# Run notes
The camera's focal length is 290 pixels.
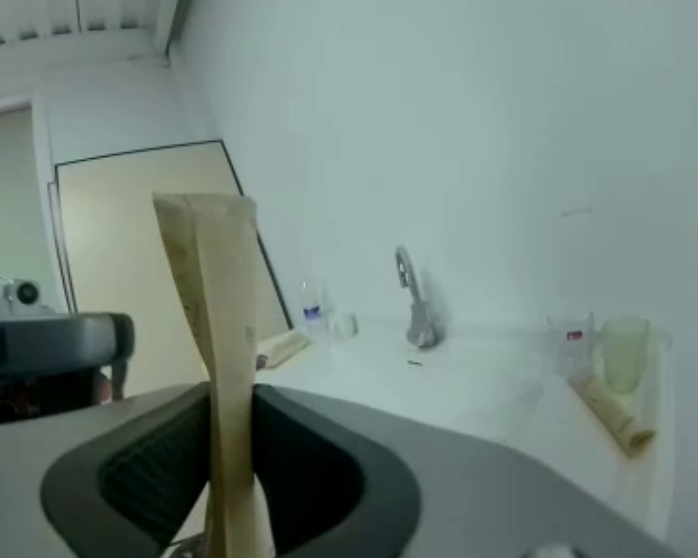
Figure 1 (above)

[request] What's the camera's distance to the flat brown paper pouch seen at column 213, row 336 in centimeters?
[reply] 9.3 cm
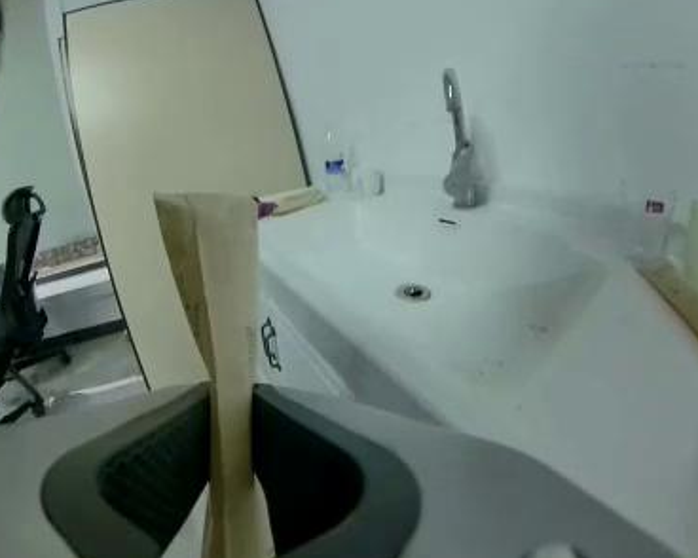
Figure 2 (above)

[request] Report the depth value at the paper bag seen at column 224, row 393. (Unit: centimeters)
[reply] 9.3 cm
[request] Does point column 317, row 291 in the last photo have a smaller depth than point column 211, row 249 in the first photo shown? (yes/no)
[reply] no
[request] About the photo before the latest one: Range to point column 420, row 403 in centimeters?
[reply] 62.5 cm
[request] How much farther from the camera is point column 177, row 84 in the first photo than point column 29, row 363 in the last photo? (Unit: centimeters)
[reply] 46.3 cm
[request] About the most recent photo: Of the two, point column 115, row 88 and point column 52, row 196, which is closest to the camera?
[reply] point column 115, row 88
